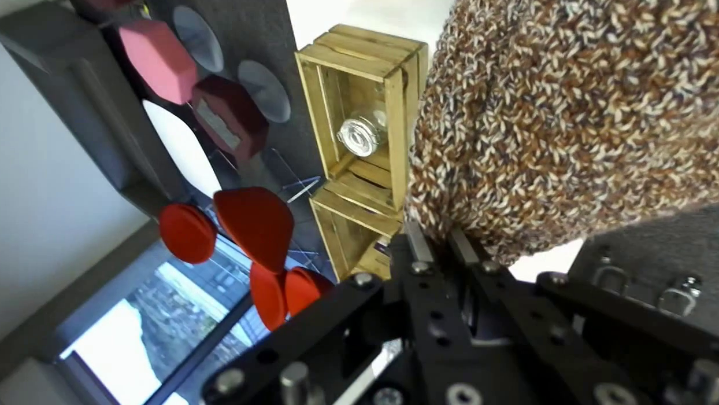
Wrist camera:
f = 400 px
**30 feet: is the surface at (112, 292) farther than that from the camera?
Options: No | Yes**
No

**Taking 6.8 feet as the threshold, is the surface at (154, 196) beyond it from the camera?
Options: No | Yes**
Yes

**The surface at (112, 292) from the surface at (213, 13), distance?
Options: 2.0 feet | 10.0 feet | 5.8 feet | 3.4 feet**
10.0 feet

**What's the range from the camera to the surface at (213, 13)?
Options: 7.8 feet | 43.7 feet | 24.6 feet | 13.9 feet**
7.8 feet

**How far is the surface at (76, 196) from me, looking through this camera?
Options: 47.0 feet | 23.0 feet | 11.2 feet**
11.2 feet

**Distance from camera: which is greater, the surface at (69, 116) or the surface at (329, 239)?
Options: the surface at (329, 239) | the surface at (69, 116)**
the surface at (69, 116)

